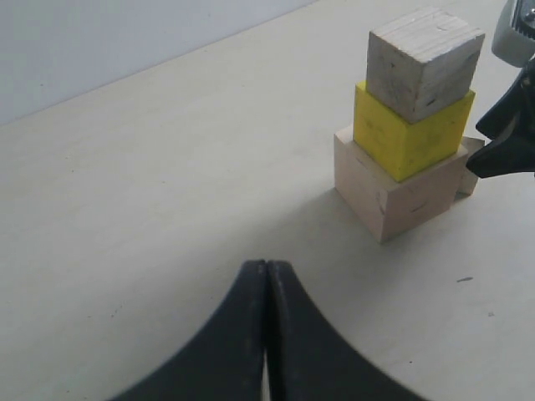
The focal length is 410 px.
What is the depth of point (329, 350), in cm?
7.3
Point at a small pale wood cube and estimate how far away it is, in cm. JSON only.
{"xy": [424, 53], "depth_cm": 24.7}
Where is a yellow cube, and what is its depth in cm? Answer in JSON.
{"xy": [405, 148], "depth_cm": 29.5}
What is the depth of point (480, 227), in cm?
37.9
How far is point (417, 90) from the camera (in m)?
0.257
